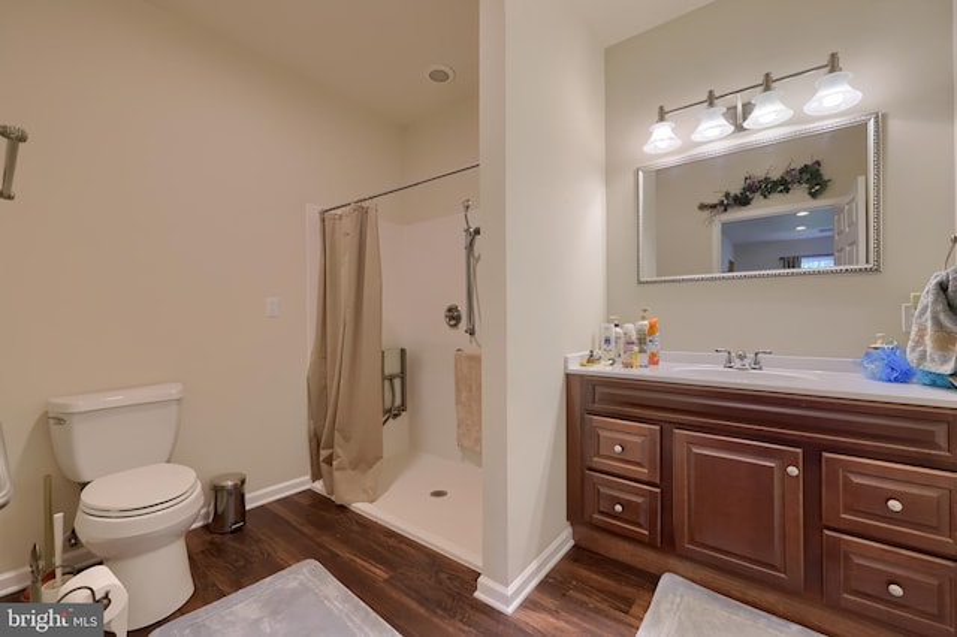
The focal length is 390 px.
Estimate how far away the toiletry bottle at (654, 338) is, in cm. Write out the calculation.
Edge pixels: (653, 317), (653, 365)
Physical size ≈ 24.0 cm
Size in the image = 365 − 317 = 48 px
Depth = focal length × physical size ÷ size in the image = 390 × 24.0 ÷ 48 = 195.0 cm
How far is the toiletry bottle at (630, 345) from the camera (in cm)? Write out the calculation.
Edge pixels: (630, 323), (630, 367)
Physical size ≈ 21.3 cm
Size in the image = 367 − 323 = 44 px
Depth = focal length × physical size ÷ size in the image = 390 × 21.3 ÷ 44 = 188.8 cm
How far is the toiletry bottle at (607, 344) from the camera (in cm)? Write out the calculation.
Edge pixels: (607, 322), (607, 361)
Physical size ≈ 20.1 cm
Size in the image = 361 − 322 = 39 px
Depth = focal length × physical size ÷ size in the image = 390 × 20.1 ÷ 39 = 201.0 cm
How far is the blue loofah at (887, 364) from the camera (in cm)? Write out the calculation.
Edge pixels: (861, 367), (912, 367)
Physical size ≈ 18.7 cm
Size in the image = 912 − 861 = 51 px
Depth = focal length × physical size ÷ size in the image = 390 × 18.7 ÷ 51 = 143.0 cm
